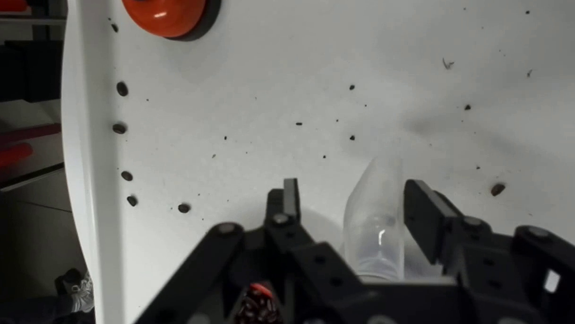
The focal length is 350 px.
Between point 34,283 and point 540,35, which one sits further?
point 34,283

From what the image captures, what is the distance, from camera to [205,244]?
0.357 ft

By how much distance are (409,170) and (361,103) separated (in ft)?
0.18

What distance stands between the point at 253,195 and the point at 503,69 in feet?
0.64

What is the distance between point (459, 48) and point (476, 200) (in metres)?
0.10

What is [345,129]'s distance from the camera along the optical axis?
9.59 inches

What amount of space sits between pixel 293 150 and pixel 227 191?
0.08 meters

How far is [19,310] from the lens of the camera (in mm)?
1390

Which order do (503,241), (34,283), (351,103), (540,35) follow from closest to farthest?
(503,241) → (540,35) → (351,103) → (34,283)

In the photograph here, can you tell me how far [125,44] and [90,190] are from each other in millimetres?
144

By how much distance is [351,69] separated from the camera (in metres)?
0.23

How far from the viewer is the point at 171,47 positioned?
27.7 centimetres

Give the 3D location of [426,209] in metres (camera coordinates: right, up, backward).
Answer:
(0.057, -0.020, -0.143)

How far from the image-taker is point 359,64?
0.23 m

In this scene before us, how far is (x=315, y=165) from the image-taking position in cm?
26.1

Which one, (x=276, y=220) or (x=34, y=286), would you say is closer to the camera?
(x=276, y=220)

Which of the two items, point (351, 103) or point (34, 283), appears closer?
point (351, 103)

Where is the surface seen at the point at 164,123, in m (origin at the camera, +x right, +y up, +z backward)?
(-0.108, 0.034, -0.304)

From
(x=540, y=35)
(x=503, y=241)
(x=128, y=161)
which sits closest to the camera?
(x=503, y=241)

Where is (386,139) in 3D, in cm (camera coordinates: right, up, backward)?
(6.7, 1.5, -23.5)

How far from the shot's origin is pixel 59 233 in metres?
1.77

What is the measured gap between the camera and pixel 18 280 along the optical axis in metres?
2.08
